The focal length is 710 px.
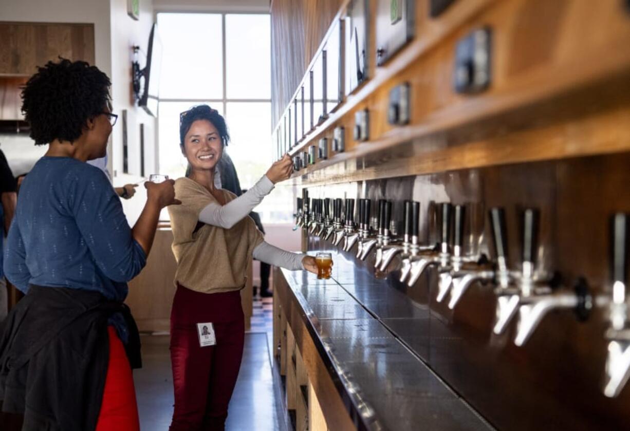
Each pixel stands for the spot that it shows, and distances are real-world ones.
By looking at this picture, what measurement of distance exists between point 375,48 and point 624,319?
3.05 ft

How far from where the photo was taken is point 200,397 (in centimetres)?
302

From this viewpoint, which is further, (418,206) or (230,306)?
(230,306)

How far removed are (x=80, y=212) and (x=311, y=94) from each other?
4.16ft

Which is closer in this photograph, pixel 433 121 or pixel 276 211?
pixel 433 121

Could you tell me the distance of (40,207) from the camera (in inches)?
85.9

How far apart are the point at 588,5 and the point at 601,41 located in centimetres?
6

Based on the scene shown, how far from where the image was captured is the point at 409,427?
1.55 m

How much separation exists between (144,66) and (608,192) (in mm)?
8223

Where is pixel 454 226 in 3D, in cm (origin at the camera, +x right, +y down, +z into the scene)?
(32, 3, 162)

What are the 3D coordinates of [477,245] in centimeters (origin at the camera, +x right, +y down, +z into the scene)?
(39, 7, 170)

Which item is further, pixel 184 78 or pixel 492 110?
pixel 184 78

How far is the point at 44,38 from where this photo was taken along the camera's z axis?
6.85 metres

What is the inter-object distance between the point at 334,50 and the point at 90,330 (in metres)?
1.21

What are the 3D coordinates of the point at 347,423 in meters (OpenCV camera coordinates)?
(0.08, 0.50, 1.72)

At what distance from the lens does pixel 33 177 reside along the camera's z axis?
7.28 ft

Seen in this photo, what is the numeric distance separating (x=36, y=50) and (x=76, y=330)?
5383 millimetres

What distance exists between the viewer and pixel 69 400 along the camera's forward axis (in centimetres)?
217

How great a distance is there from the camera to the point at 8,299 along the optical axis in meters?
5.63

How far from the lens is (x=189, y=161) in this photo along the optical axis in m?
3.24

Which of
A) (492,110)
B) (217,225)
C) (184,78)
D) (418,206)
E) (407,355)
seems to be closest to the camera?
(492,110)

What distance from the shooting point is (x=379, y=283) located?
289 centimetres

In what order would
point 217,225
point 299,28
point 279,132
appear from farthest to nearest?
1. point 279,132
2. point 299,28
3. point 217,225
